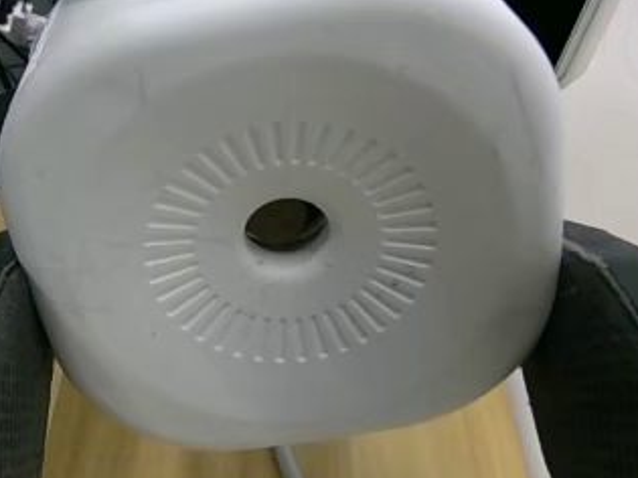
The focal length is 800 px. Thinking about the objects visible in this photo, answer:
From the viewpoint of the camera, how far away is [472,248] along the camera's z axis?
85mm

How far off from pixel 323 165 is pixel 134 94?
2.0 cm

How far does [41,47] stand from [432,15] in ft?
0.128

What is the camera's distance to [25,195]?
75 mm

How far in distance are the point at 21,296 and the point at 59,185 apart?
0.015 metres

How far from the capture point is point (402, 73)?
73 mm

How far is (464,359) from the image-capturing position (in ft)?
0.301

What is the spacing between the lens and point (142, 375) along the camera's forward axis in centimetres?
8.8

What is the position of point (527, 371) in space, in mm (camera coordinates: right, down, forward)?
(25, 16, 101)

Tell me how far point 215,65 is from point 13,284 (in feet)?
0.105

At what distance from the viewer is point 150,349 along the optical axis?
87 mm

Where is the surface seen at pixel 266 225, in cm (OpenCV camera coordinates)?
(-0.6, -0.1, 8.8)

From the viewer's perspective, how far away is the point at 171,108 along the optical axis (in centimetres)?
7.2

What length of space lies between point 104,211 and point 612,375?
0.050 metres

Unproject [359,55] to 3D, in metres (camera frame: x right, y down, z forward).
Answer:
(0.004, -0.017, 0.072)

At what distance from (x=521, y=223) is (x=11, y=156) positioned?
51 millimetres

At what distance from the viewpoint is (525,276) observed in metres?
0.086

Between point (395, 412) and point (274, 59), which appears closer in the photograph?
point (274, 59)

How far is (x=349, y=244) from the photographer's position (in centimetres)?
8.6
